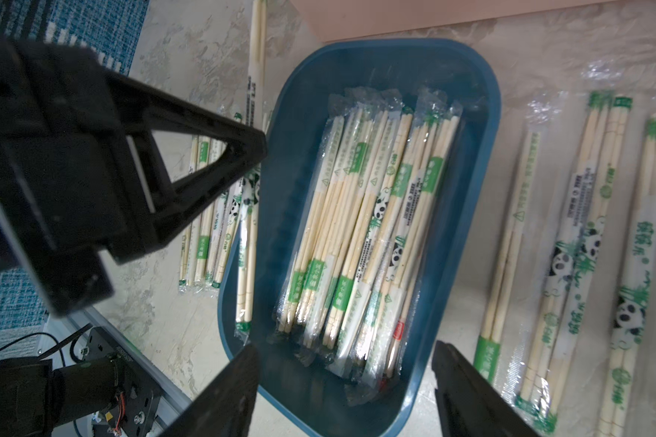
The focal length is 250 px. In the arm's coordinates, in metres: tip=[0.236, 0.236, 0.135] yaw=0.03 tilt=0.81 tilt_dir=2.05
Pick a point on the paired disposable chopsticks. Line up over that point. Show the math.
Paired disposable chopsticks: at (365, 216)
Where the gripper would land: (407, 327)
Offset right in the image ≈ -0.031 m
Offset up in the image ≈ 0.084 m
Image right, in the arm's axes = (cos(yaw), sin(yaw)) = (cos(0.03), sin(0.03)) = (1.000, 0.030)
Image up, in the arm's axes = (-sin(yaw), cos(yaw)) = (-0.030, 1.000)
Move = offset right · image right + offset up · image up = -0.031 · (1.000, 0.030) + 0.084 · (-0.030, 1.000) = (-0.034, 0.083) m
Target = tip + move = (0.236, 0.236) + (-0.034, 0.083) = (0.202, 0.319) m
Length of the move = √((-0.034)² + 0.083²) = 0.090 m
Lined up before moving (within 0.02 m)? 0.090 ≥ 0.02, so no
